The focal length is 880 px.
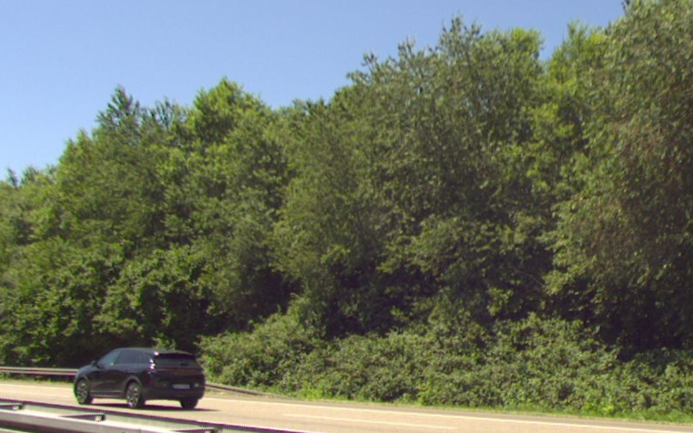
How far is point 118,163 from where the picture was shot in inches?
2437

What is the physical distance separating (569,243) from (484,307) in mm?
4752

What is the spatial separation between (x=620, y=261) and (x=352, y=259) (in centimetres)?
1499

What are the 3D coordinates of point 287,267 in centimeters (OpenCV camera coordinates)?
(-325, 278, 5017)

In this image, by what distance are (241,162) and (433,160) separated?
18129 mm

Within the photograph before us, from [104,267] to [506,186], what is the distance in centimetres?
2833

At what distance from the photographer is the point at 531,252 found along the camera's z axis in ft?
121

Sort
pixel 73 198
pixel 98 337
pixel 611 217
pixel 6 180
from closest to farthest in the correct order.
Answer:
1. pixel 611 217
2. pixel 98 337
3. pixel 73 198
4. pixel 6 180

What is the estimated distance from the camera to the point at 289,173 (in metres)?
52.6

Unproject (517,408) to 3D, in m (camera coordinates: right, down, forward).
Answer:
(5.68, 6.17, 28.49)

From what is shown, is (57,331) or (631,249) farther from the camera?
(57,331)

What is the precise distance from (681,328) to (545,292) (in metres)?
5.95

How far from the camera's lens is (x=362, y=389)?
3825 cm

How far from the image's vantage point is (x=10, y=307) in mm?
61749

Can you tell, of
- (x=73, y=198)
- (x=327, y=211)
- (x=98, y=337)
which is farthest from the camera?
(x=73, y=198)

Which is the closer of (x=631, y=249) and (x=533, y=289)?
(x=631, y=249)

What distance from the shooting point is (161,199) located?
57.4 metres

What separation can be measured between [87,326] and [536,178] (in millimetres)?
30646

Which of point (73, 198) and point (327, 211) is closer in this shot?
point (327, 211)

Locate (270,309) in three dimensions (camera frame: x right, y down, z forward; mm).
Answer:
(-4071, 4899, 48178)

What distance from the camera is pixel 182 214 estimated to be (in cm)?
5475

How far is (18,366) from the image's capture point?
62675mm

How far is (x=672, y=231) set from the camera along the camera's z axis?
99.6 feet
